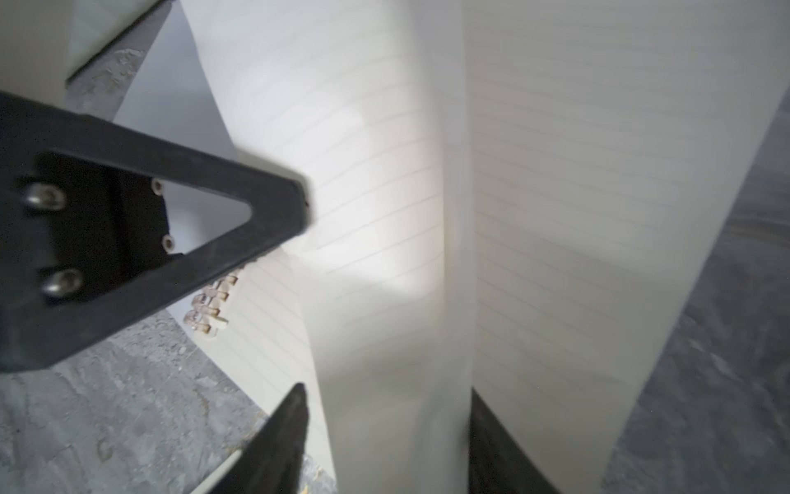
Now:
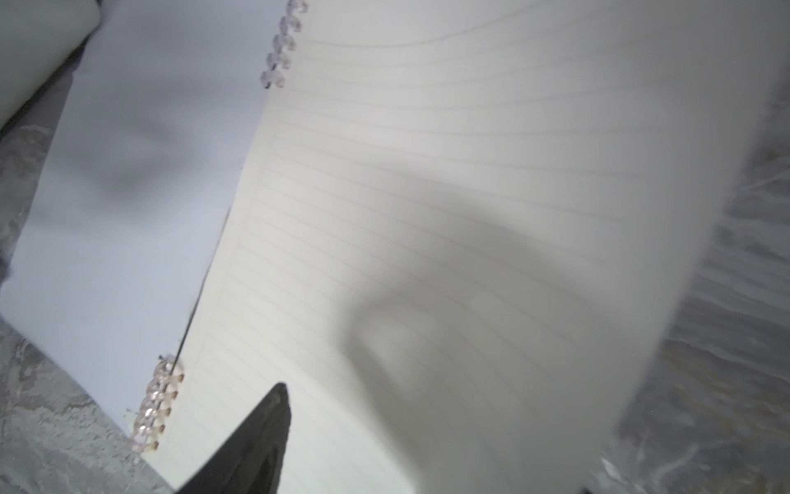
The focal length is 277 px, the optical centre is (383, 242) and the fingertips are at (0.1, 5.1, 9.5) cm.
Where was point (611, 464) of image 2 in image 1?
[723, 360]
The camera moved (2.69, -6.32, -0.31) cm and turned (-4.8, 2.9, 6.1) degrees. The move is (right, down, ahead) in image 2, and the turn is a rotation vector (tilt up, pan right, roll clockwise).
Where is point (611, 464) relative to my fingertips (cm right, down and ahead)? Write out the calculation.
In image 1: (723, 360)
Lens distortion: small
Without the rotation = (723, 360) rotated by (4.8, -2.9, -6.1) degrees = (691, 295)
Parallax in y = 295 - 464 = -169 px
Pixels from centre = 295 - 242 = 53 px
Depth = (focal length * move down - pixels from centre * move ahead) / parallax = (277 * (-6.32) - 53 * (-0.31)) / (-169) = (-1750.64 - (-16.43)) / (-169) = -1734.21 / (-169) = 10.3 cm
Right of the camera ≈ 8.5 cm
Down from the camera ≈ 7.7 cm
Offset = (right, down, depth) - fingertips = (8.5, 7.7, 10.3) - (0.1, 5.1, 9.5) = (8.4, 2.6, 0.8) cm
Between the fingers? no
